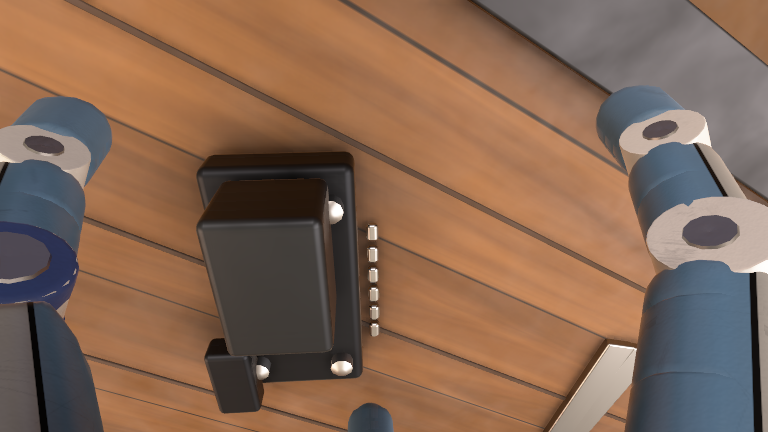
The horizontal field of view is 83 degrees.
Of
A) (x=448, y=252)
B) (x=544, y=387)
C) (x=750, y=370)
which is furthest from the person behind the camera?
(x=544, y=387)

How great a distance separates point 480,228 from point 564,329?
13.0 centimetres

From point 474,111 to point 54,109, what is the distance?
0.210m

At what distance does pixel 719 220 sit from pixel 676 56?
0.710ft

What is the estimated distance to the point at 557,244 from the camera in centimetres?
31.0

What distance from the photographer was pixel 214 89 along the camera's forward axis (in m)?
0.244

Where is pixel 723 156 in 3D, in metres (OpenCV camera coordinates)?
(0.210, -0.037, 0.267)

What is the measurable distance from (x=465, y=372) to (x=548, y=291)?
10.5 cm

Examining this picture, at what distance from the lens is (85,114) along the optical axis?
0.102 metres

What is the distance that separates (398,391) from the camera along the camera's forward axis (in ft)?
1.260

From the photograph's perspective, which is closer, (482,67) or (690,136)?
(690,136)

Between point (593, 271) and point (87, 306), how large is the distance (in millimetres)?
377

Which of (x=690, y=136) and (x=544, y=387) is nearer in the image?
(x=690, y=136)

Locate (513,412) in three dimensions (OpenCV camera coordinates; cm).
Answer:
(12.2, 18.6, 40.8)

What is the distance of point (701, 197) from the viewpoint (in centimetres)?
7.4

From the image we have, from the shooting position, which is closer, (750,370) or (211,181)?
(750,370)

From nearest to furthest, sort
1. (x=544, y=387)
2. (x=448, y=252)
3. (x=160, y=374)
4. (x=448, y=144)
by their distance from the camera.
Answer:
(x=448, y=144)
(x=448, y=252)
(x=160, y=374)
(x=544, y=387)

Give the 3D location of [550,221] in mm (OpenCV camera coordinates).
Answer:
(116, 4, 302)

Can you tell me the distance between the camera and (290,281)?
0.715 ft

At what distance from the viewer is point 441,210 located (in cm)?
29.3

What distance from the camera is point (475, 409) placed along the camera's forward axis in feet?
1.322

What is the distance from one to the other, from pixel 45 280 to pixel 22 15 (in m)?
0.235

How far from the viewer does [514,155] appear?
0.275 meters
